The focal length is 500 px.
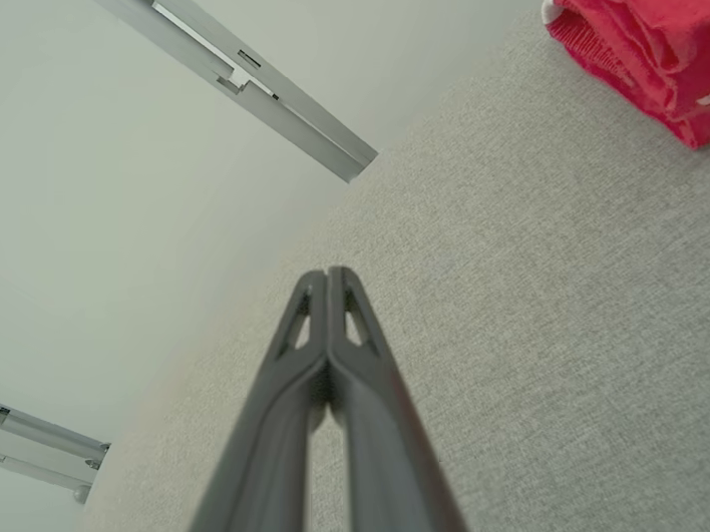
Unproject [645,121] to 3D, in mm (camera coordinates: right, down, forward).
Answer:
(136, -68, 240)

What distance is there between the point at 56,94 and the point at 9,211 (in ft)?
0.840

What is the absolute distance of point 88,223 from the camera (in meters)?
0.832

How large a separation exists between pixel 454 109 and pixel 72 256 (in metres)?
0.776

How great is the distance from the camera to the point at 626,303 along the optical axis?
8.04 inches

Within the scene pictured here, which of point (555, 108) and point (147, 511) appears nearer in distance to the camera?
point (555, 108)

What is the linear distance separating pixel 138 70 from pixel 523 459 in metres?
0.704

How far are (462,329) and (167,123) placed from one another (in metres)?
0.635

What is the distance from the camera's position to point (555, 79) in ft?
1.007

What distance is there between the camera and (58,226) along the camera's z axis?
2.732ft

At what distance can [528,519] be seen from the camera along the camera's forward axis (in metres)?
0.194

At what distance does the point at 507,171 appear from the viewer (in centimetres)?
29.4

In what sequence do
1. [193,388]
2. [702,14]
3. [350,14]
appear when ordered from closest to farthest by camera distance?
1. [702,14]
2. [193,388]
3. [350,14]

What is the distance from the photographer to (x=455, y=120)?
1.247 feet

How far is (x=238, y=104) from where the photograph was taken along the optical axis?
722 mm

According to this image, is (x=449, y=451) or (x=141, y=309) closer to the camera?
(x=449, y=451)

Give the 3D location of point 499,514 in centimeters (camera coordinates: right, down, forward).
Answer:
(5.6, 9.7, 20.2)

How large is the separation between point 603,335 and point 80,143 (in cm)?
78.5

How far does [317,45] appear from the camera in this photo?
67.0 cm

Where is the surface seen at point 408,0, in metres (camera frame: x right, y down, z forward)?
(0.071, -0.349, 0.640)

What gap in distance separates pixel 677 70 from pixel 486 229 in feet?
0.408

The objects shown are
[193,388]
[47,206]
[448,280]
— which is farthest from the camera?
[47,206]

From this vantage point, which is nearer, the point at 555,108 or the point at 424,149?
the point at 555,108
